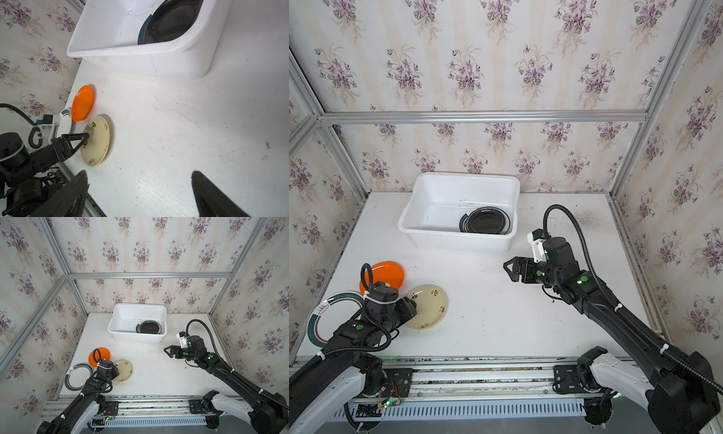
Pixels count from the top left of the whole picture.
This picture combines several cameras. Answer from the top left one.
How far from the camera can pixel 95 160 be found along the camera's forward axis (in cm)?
38.6

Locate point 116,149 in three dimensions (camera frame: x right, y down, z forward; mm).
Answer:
(-81, 113, 352)

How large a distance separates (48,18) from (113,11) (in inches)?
14.54

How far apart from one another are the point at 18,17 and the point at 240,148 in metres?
0.865

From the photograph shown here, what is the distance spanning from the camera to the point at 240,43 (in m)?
0.249

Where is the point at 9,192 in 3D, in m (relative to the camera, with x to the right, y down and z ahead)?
(-0.379, 0.219, 0.318)

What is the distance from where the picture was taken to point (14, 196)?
12.54 inches

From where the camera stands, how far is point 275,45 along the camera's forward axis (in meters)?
0.220

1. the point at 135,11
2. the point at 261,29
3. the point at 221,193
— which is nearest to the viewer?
the point at 221,193

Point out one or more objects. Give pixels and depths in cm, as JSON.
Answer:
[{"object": "countertop", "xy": [206, 122], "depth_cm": 24.6}]

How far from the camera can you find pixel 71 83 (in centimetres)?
69.2

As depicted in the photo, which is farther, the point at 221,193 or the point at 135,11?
the point at 135,11

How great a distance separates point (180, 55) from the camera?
18.5 cm

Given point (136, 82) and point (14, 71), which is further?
point (14, 71)

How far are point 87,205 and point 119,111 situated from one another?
281 mm

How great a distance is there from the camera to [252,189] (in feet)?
0.628

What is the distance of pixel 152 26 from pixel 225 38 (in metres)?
0.175

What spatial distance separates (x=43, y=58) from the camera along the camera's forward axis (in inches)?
22.68
